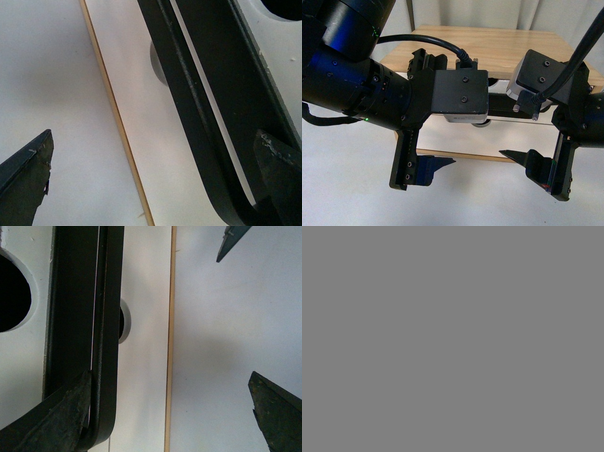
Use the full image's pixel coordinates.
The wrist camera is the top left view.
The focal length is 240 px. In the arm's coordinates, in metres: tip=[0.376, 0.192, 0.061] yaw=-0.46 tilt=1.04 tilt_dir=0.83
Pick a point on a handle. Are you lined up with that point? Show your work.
Handle: pixel (184, 91)
Going straight down, the gripper lands at: (69, 169)
Error right in the picture ≈ 0.005 m
Error up in the picture ≈ 0.014 m
Picture right, in the arm's axes = (cos(yaw), sin(yaw)) = (cos(-0.46), sin(-0.46)) = (0.896, -0.444)
Picture up, in the arm's axes = (-sin(yaw), cos(yaw)) = (0.444, 0.896)
Move = error right × picture right + error up × picture up = 0.005 × (0.896, -0.444) + 0.014 × (0.444, 0.896) = (0.011, 0.010) m
New position = tip + move = (0.376, 0.192) + (0.011, 0.010) = (0.387, 0.202) m
Length of the move = √(0.011² + 0.010²) = 0.015 m
Lined up (within 0.02 m)? 0.015 < 0.02, so yes
